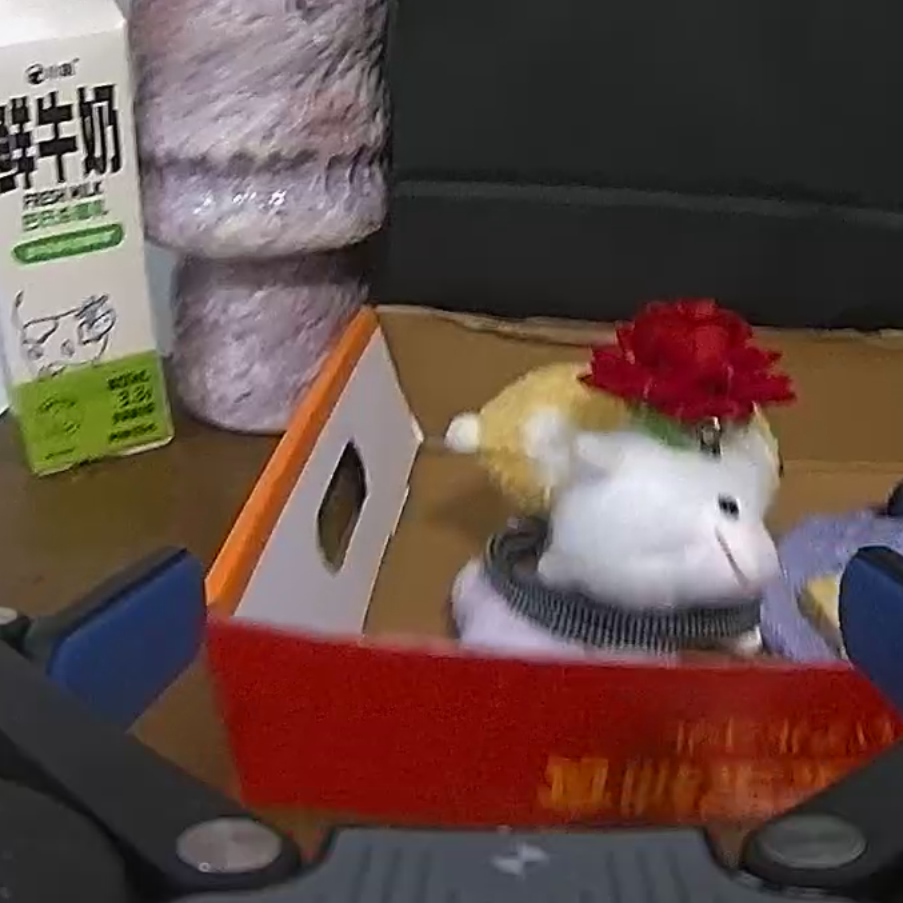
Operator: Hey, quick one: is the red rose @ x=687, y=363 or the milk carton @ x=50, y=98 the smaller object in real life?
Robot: The red rose.
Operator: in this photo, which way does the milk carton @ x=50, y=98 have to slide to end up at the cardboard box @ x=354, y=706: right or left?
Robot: Right.
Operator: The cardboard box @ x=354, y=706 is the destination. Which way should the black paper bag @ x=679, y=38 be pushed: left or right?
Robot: Left.
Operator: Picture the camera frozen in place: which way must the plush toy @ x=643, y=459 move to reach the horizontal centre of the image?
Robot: Left.
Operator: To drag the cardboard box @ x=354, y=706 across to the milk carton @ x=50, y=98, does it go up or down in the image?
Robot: Up.
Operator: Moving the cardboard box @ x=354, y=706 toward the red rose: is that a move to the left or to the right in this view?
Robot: Right.
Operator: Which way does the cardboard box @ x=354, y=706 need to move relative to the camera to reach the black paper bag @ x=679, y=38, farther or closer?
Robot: Farther.
